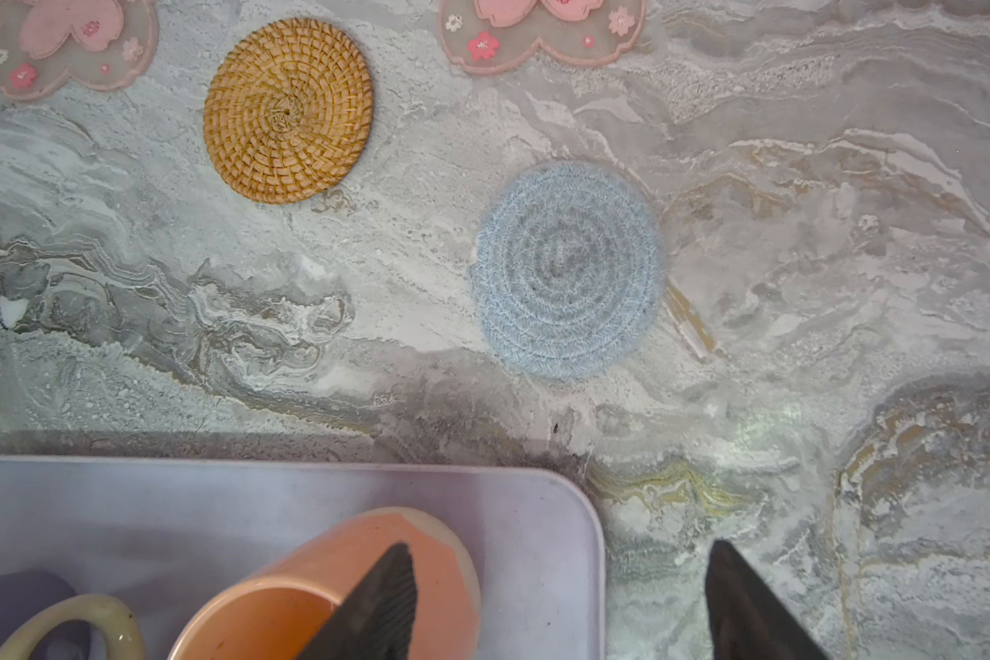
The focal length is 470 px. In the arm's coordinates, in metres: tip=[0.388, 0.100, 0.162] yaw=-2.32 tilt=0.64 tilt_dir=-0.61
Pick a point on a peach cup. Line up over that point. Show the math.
Peach cup: pixel (232, 654)
Spot straight below the gripper: (584, 463)
Offset right in the image ≈ -0.131 m
Offset up in the image ≈ -0.059 m
Image right, in the arm's axes = (cos(yaw), sin(yaw)) = (cos(-2.32), sin(-2.32)) = (-0.681, -0.732)
Image up, in the arm's axes = (-sin(yaw), cos(yaw)) = (0.732, -0.681)
Move = offset right × image right + offset up × image up = -0.131 × (-0.681, -0.732) + (-0.059) × (0.732, -0.681) = (0.046, 0.136) m
New position = tip + move = (0.388, 0.100) + (0.046, 0.136) = (0.434, 0.236) m
Length of the move = √(0.046² + 0.136²) = 0.144 m
Lined up before the move (within 0.02 m)? 0.144 ≥ 0.02, so no
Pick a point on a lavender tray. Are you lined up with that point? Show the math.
Lavender tray: pixel (65, 510)
Spot straight below the gripper: (584, 463)
Offset right in the image ≈ -0.295 m
Offset up in the image ≈ -0.030 m
Image right, in the arm's axes = (cos(yaw), sin(yaw)) = (cos(-2.32), sin(-2.32)) = (-0.681, -0.732)
Image up, in the arm's axes = (-sin(yaw), cos(yaw)) = (0.732, -0.681)
Move = offset right × image right + offset up × image up = -0.295 × (-0.681, -0.732) + (-0.030) × (0.732, -0.681) = (0.179, 0.236) m
New position = tip + move = (0.388, 0.100) + (0.179, 0.236) = (0.567, 0.336) m
Length of the move = √(0.179² + 0.236²) = 0.296 m
Lined up (within 0.02 m)? 0.296 ≥ 0.02, so no
